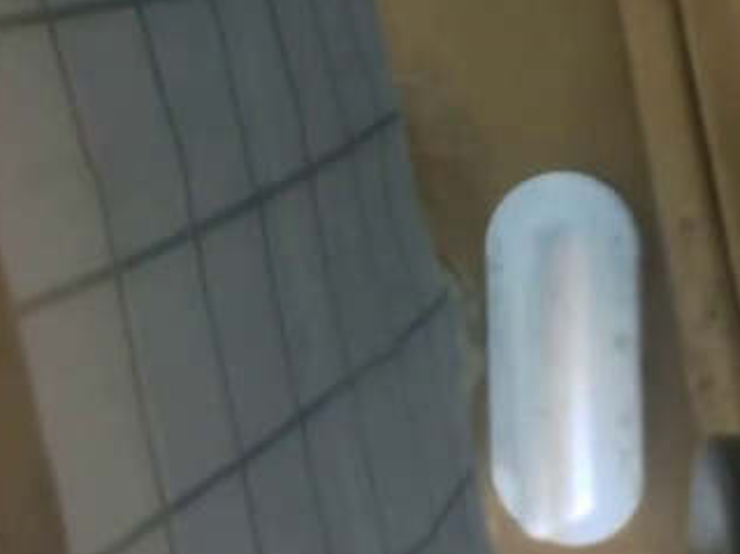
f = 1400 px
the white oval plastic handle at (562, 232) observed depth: 6 inches.
